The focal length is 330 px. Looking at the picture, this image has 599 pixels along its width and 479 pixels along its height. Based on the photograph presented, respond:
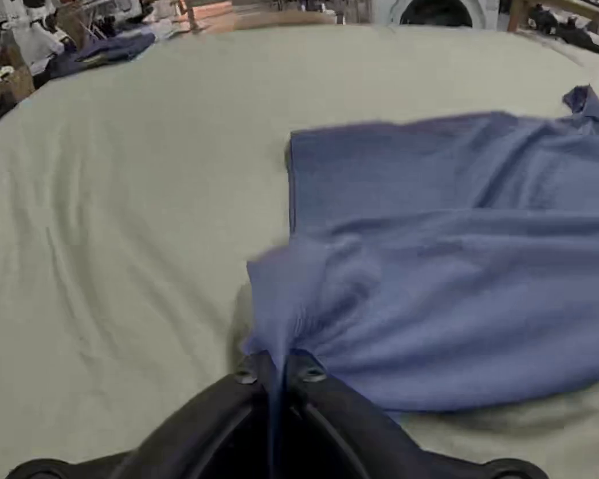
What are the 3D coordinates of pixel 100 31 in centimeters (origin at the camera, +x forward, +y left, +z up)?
(292.1, 240.0, 251.0)

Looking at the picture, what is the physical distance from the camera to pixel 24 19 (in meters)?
1.901

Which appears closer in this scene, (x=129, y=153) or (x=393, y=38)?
(x=129, y=153)

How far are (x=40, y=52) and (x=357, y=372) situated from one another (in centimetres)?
406.7

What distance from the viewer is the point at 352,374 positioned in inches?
5.66

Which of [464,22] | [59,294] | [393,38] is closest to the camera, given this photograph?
[59,294]

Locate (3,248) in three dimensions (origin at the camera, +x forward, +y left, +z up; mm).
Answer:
(254, 316, -18)

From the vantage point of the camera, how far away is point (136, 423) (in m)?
0.163

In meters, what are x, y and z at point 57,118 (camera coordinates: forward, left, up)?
(0.468, 0.451, 0.220)

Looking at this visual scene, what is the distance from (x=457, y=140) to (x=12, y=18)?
3.903 m

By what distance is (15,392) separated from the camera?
0.162 m

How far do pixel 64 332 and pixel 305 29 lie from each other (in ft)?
2.989

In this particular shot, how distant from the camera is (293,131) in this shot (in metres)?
0.367

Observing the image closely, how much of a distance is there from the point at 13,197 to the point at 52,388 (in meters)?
0.288

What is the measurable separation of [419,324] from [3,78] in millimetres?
3227

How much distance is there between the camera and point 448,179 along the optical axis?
0.274m

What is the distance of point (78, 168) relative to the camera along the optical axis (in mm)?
342

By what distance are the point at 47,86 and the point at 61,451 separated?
926 millimetres

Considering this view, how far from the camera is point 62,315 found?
8.20 inches

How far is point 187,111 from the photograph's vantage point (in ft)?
1.398

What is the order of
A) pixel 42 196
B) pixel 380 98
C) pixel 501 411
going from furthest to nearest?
pixel 380 98 > pixel 42 196 > pixel 501 411

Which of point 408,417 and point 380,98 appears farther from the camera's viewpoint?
point 380,98

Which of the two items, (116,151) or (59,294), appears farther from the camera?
(116,151)
